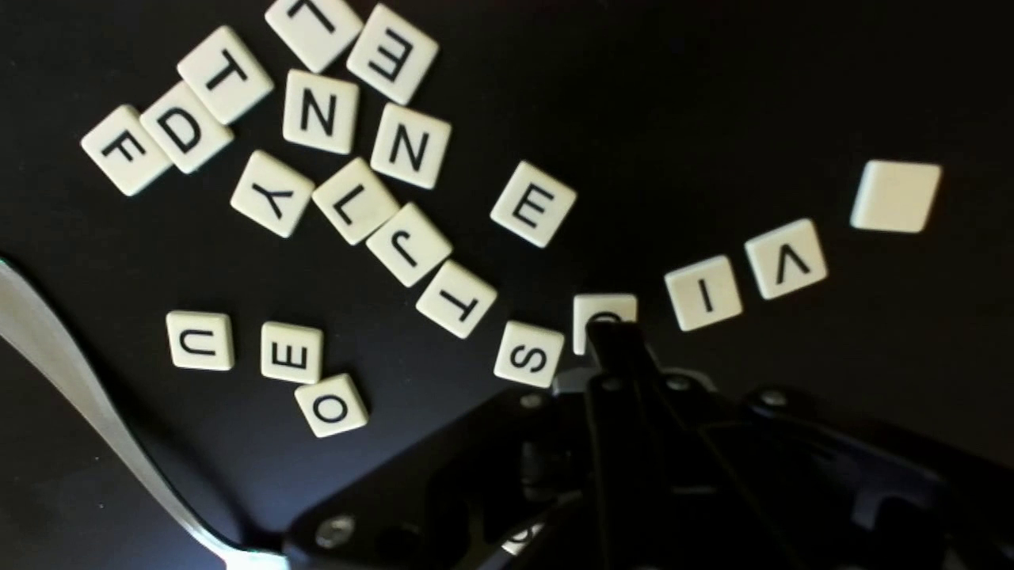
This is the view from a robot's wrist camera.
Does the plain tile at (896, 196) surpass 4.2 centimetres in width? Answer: Nope.
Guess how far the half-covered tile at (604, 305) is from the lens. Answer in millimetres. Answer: 177 millimetres.
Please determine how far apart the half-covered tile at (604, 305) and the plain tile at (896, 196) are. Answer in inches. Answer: 3.4 inches.
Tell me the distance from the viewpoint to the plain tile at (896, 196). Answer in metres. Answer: 0.162 metres.
